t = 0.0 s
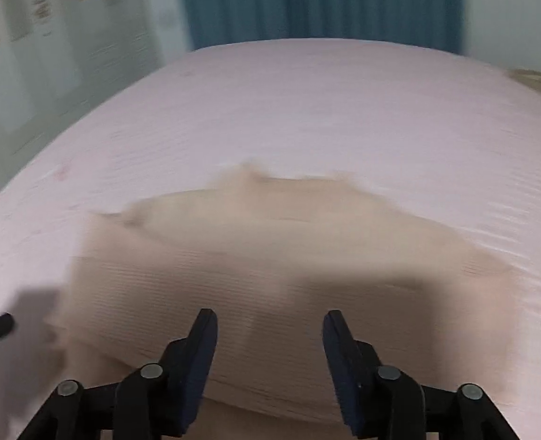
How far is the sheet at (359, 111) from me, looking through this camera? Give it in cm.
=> ~45.4 cm
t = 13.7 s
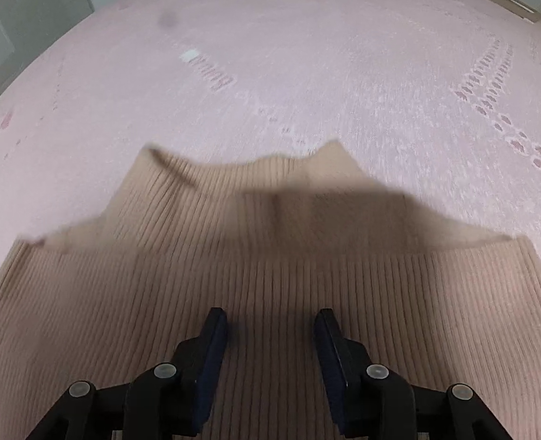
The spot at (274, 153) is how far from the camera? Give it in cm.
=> ~17.9 cm
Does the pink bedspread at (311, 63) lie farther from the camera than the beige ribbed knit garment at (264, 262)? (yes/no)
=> Yes
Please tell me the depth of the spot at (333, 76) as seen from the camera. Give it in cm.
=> ~23.2 cm
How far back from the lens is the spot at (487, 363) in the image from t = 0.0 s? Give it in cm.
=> ~14.9 cm
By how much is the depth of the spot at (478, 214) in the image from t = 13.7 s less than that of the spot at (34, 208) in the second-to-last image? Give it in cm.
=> 23.3 cm
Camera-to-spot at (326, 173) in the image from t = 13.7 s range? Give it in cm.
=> ~15.4 cm
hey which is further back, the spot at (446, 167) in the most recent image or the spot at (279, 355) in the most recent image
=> The spot at (446, 167) in the most recent image
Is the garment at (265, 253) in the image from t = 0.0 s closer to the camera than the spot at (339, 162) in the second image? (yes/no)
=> No
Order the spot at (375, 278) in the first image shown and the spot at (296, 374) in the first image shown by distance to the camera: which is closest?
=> The spot at (296, 374) in the first image shown
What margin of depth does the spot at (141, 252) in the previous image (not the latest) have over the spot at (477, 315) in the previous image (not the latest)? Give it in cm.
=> ~6.9 cm
